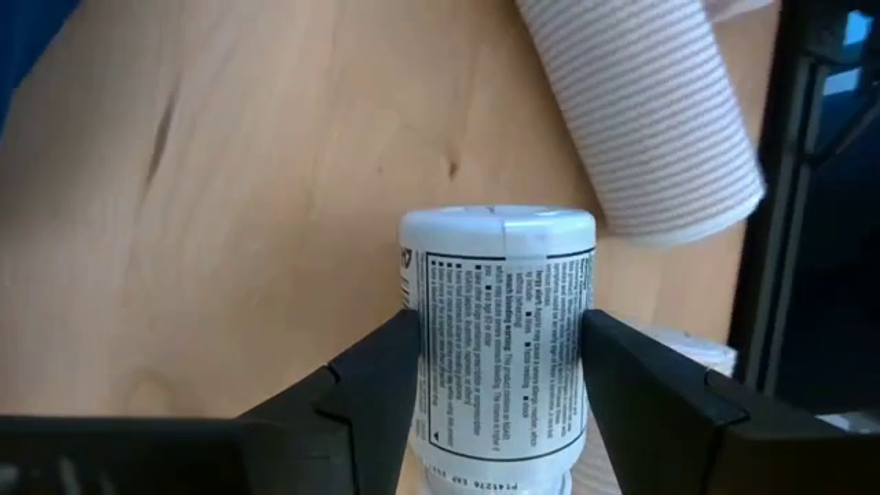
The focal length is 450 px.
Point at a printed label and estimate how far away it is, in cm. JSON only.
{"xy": [502, 392], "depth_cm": 9.5}
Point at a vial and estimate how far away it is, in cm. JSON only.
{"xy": [497, 260], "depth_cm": 9.1}
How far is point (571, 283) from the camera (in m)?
0.10
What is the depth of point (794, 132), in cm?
19.8
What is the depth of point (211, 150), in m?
0.12
